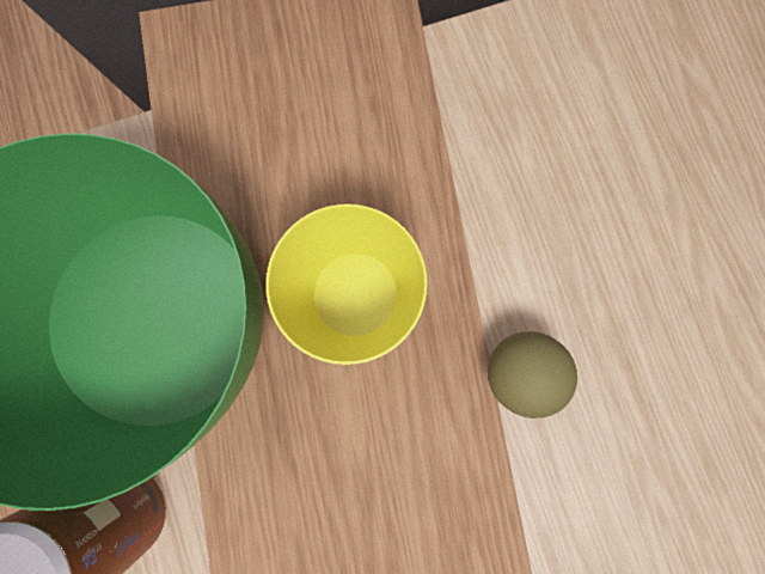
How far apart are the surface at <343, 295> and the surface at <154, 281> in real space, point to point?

15.7 cm.

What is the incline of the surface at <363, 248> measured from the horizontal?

76°.

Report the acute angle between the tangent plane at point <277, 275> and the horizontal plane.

85°.

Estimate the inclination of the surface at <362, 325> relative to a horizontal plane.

0°.

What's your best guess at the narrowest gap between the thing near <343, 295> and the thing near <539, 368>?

7.2 cm.

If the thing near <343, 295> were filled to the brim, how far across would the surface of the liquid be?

9.7 cm.

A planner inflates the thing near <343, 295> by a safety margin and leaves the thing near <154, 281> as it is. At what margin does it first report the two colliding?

0.9 cm.

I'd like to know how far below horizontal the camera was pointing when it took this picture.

84°.

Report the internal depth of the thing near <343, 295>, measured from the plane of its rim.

8.7 cm.

